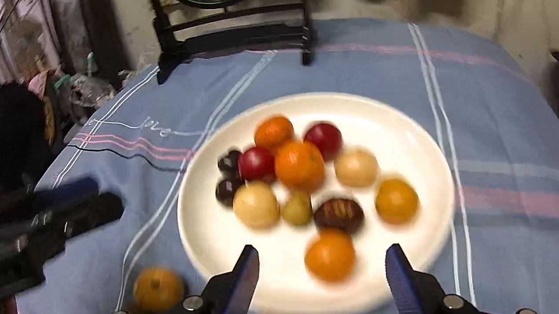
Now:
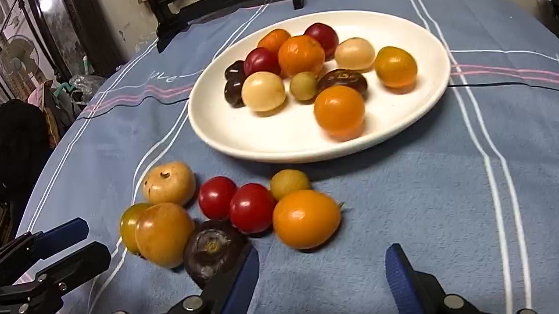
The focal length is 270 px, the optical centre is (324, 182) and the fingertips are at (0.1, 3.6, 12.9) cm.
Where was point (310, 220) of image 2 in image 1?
out of view
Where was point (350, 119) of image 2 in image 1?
[340, 275]
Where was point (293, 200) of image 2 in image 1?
out of view
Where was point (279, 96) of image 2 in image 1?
[272, 215]
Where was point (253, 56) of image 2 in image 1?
[249, 154]
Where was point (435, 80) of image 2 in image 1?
[435, 221]
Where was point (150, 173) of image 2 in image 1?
[140, 273]
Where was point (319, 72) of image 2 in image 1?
[316, 187]
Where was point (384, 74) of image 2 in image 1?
[383, 209]
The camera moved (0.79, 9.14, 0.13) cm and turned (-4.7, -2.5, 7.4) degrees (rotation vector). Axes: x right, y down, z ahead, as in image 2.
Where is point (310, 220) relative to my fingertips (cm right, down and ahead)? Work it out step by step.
In image 1: out of view, so can't triangulate
Depth ≈ 14.6 cm
Right of the camera = (x - centre x) · depth / focal length = (310 - 324) · 14.6 / 270 = -0.8 cm
Down from the camera = (y - centre y) · depth / focal length = (220 - 182) · 14.6 / 270 = 2.1 cm
From the fingertips = (right, down, depth) - fingertips = (-0.8, 2.1, 14.6) - (0.1, 3.6, 12.9) = (-0.9, -1.5, 1.7) cm
Is that point where the fingertips would close? no
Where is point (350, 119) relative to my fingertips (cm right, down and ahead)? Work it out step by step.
In image 1: (340, 275)
Lens distortion: small
Corrected for the turn = (340, 275) rotated by (4.7, 2.5, -7.4) degrees = (362, 248)
Parallax in y = 248 - 119 = 129 px
Pixels from centre = 248 - 182 = 66 px
Depth = (focal length · move down - pixels from centre · move ahead) / parallax = (270 · 9.14 - 66 · 0.13) / 129 = (2467.8 - 8.58) / 129 = 2459.22 / 129 = 19.1 cm
Right of the camera = (x - centre x) · depth / focal length = (350 - 324) · 19.1 / 270 = 1.8 cm
Down from the camera = (y - centre y) · depth / focal length = (119 - 182) · 19.1 / 270 = -4.5 cm
From the fingertips = (right, down, depth) - fingertips = (1.8, -4.5, 19.1) - (0.1, 3.6, 12.9) = (1.7, -8.1, 6.2) cm
Is that point where the fingertips would close? no
